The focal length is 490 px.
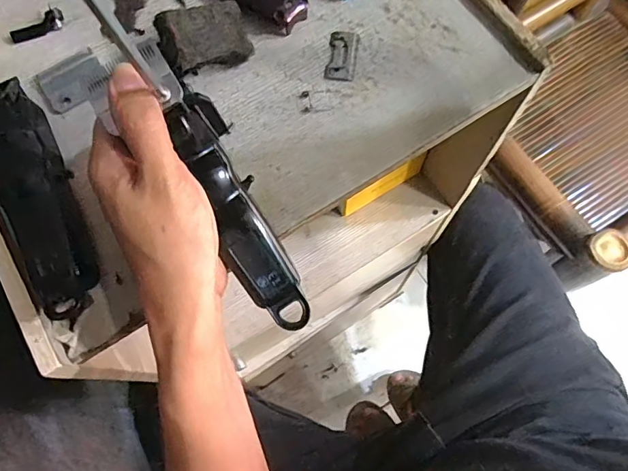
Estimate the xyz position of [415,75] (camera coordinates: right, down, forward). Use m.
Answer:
(0.074, -0.117, 0.356)

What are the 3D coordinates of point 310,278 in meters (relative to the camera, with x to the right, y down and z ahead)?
(-0.005, 0.052, 0.587)

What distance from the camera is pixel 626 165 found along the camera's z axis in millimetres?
965

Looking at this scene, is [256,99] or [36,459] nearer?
[256,99]

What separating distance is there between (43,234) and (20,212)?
0.075 feet

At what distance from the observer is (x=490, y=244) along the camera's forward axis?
25.90 inches

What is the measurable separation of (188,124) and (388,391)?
37.33 inches

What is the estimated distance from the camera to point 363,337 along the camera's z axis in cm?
119.1

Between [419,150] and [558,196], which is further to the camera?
[558,196]

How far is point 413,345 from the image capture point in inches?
46.31

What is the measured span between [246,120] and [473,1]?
192 millimetres

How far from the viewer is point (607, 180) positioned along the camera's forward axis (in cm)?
98.4

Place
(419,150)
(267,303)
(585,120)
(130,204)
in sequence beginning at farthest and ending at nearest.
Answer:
1. (585,120)
2. (419,150)
3. (267,303)
4. (130,204)

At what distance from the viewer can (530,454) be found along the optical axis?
368 mm

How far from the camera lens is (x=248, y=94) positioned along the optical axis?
36.0 centimetres

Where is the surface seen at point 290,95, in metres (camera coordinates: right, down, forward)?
(-0.017, -0.102, 0.356)

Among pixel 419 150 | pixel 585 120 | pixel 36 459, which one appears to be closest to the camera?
pixel 419 150

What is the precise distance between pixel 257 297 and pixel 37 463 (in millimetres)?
339

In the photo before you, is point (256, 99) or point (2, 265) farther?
point (256, 99)

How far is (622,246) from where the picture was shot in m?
0.75

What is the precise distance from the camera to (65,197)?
0.31m

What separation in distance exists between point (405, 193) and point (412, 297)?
2.154ft

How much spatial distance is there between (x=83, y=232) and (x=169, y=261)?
92 millimetres
